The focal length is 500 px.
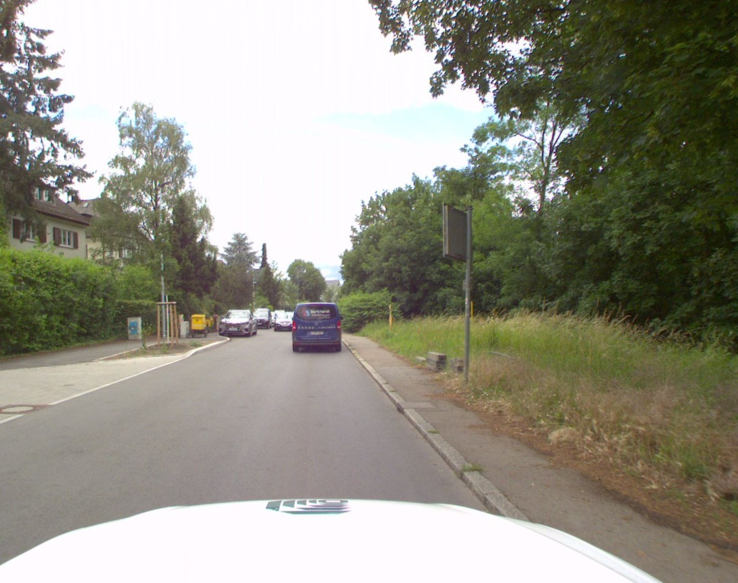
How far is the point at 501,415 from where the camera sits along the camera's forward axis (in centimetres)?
702

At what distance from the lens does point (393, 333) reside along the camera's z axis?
2295 cm

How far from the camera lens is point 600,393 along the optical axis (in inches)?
242

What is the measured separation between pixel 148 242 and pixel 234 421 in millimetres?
32136

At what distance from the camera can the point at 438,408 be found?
749 centimetres

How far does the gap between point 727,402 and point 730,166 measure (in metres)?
3.92

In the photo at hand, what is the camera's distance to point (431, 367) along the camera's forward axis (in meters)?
12.4

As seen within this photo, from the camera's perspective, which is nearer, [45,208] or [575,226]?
[575,226]

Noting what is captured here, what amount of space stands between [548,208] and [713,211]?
48.0 feet

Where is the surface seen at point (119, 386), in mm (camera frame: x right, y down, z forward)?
(-5205, 1956, 9779)

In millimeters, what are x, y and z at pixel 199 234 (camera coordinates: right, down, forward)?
(-10554, -3465, 29904)

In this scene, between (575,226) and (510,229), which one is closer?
(575,226)

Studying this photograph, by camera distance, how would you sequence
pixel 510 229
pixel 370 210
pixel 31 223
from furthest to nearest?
pixel 370 210 → pixel 31 223 → pixel 510 229

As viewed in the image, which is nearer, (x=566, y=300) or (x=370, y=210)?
(x=566, y=300)

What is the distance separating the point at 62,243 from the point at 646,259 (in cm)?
3633

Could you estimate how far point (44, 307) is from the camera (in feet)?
56.5

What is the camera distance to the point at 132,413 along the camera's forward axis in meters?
7.16

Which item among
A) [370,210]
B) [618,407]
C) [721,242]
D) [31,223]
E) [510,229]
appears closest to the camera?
[618,407]

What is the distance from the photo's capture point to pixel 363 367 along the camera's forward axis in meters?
13.4

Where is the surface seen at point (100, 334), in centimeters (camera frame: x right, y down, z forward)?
(-1292, 203, 2250)

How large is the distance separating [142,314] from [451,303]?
17.6m

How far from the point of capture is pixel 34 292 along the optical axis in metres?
16.2

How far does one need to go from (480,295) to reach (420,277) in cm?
510
